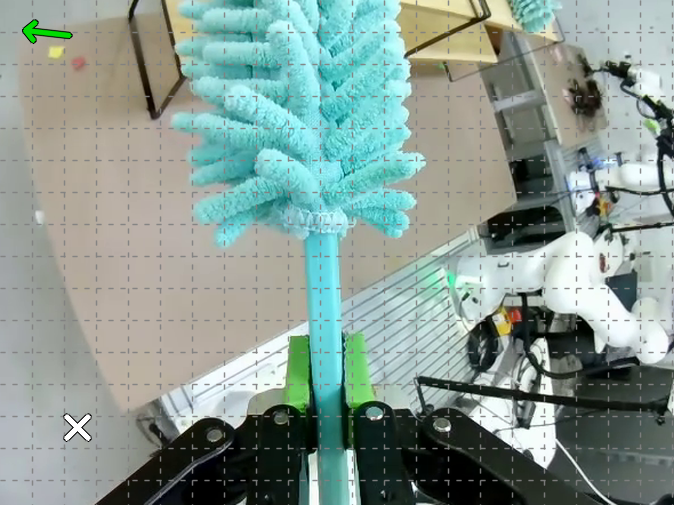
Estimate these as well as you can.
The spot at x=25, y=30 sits 109.1 centimetres from the camera.
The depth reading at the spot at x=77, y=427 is 113.6 centimetres.
